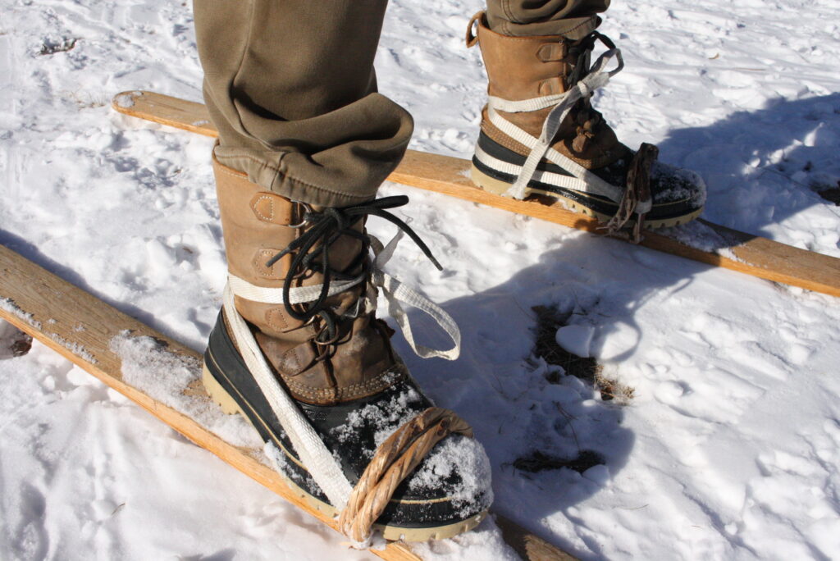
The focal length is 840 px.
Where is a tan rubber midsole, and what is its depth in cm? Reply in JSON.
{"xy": [327, 508], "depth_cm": 74.4}
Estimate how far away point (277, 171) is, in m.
0.653
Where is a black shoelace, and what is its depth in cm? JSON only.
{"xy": [326, 237], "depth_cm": 70.8}
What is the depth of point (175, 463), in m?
0.837
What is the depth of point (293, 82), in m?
0.638
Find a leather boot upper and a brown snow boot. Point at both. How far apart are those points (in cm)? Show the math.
Leather boot upper: pixel (289, 335), depth ≈ 76.1 cm
Brown snow boot: pixel (331, 370), depth ≈ 76.2 cm
Gap across the image ≈ 5.1 cm
Depth gap = 76.2 - 76.1 = 0.1 cm
Total distance = √(gap across the image² + depth gap²) = √(5.1² + 0.1²) = 5.1 cm
